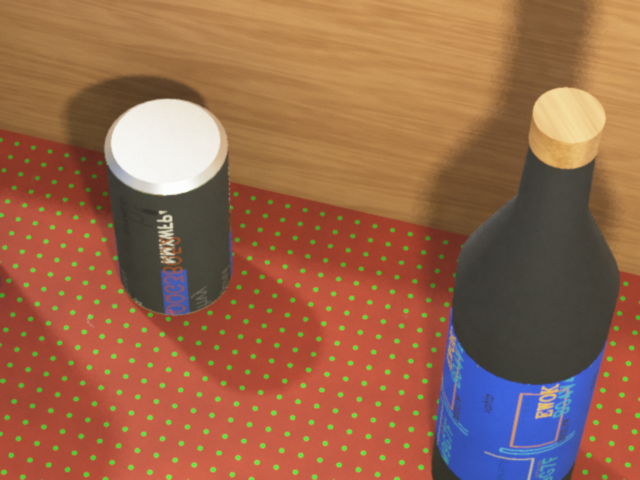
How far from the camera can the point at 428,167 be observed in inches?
41.62

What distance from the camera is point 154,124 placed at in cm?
98.7

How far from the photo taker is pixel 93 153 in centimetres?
113.1

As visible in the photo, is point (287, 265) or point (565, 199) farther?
point (287, 265)

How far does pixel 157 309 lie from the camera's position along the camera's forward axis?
1.054 m

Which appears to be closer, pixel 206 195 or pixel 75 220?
pixel 206 195

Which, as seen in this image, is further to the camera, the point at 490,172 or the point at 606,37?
the point at 490,172

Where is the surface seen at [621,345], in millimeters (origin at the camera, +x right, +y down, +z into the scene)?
(173, 61, 1054)

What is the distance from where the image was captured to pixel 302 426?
1.019m

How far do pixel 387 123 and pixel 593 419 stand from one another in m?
0.202

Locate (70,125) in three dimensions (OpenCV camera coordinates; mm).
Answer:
(-152, -70, 1119)

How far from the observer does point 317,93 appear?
1032 millimetres

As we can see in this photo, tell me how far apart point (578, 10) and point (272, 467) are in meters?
0.297

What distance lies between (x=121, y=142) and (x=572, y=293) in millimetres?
281

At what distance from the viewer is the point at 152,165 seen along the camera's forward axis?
971 millimetres

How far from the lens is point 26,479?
99.6cm

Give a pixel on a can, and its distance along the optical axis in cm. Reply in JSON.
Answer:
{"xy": [170, 205], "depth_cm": 97.3}

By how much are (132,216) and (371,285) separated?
162mm
